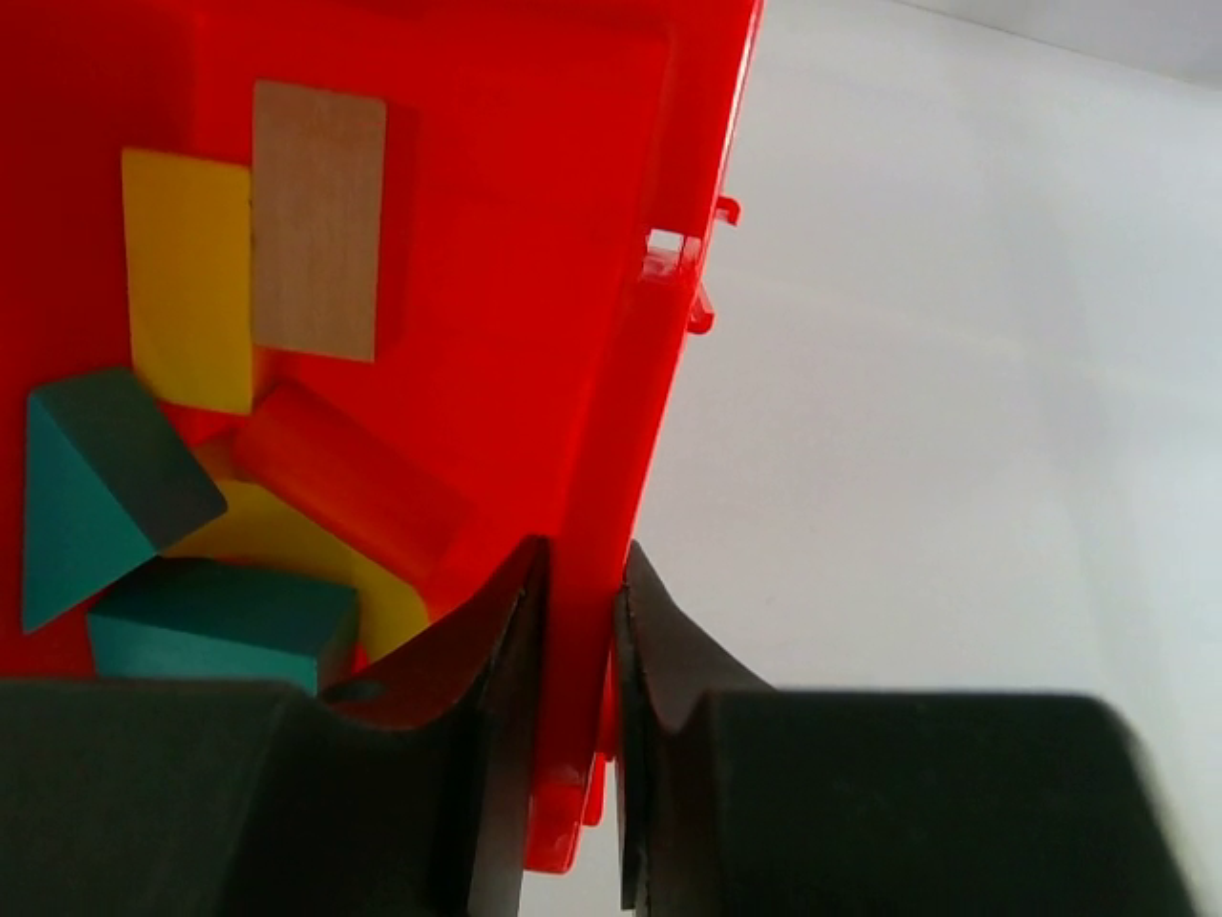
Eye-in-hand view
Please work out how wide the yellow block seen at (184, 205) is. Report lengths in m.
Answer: 0.029 meters
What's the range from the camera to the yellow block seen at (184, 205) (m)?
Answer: 0.165 meters
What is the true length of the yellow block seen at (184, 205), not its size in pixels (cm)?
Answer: 5.7 centimeters
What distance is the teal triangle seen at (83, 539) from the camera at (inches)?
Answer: 6.5 inches
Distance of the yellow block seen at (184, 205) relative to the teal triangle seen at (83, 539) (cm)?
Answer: 7.8 centimeters
